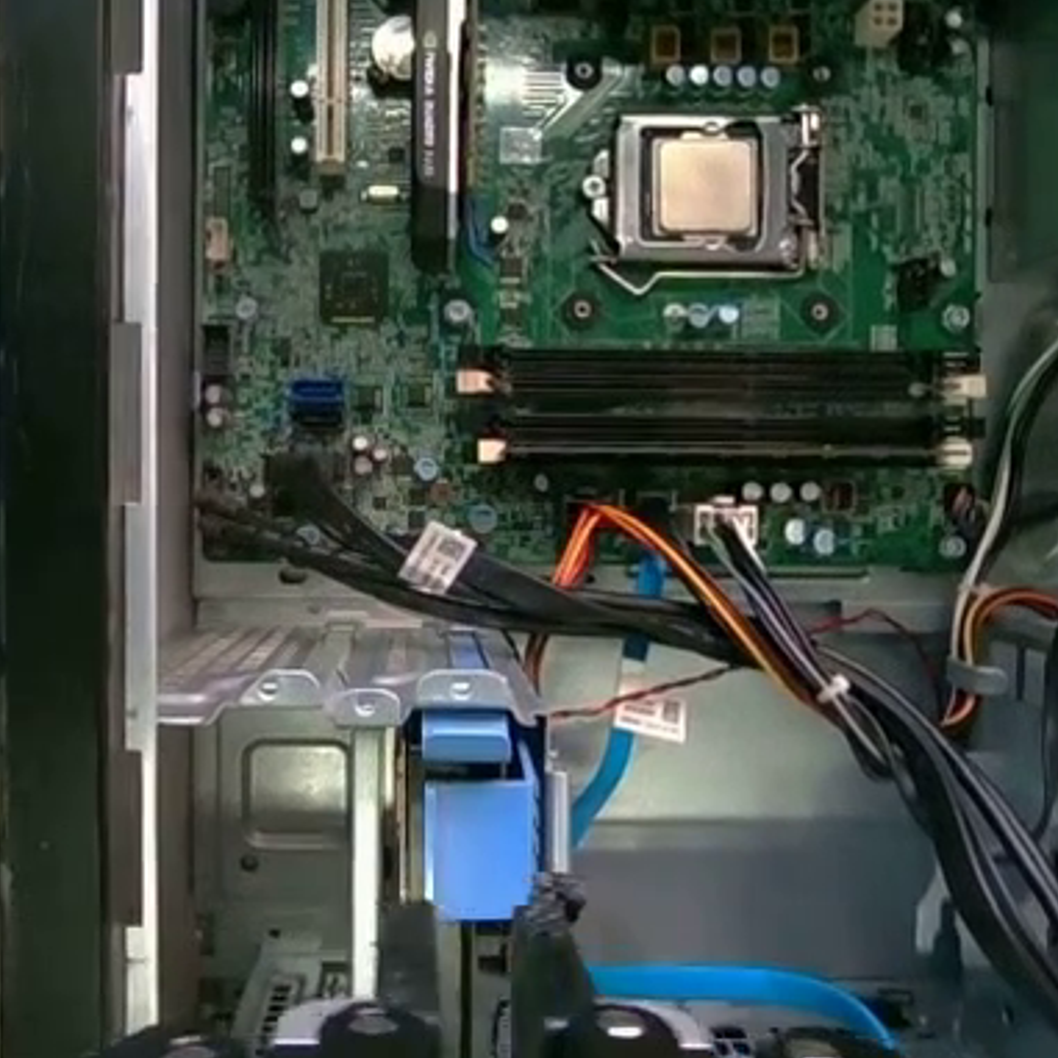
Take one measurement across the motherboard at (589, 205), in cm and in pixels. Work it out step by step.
Real size ≈ 24.4 cm
Opposite edges: (204, 205), (981, 205)
Size in pixels = 981 − 204 = 777 px
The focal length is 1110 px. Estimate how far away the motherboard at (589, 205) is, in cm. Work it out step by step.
Depth = focal length × real size / size in pixels = 1110 × 24.4 / 777 = 34.9 cm
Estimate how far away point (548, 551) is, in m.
0.34
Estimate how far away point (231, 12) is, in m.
0.34
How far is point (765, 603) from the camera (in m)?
0.30
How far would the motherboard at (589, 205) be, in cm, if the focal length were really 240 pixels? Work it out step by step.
Depth = focal length × real size / size in pixels = 240 × 24.4 / 777 = 7.5 cm
